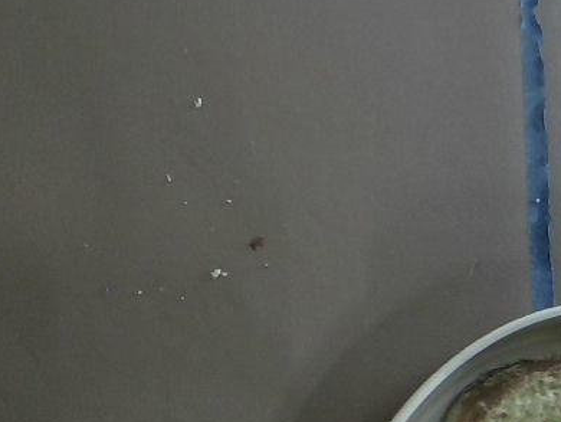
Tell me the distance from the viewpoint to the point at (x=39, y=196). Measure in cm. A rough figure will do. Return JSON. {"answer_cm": 22}
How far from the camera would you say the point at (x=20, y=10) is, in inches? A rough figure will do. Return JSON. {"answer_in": 9}
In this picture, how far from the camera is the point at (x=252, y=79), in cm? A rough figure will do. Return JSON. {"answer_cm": 23}
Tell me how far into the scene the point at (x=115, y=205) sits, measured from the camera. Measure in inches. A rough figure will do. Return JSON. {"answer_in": 9}
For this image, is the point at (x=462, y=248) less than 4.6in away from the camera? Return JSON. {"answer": false}
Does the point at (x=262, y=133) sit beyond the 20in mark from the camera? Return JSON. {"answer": false}
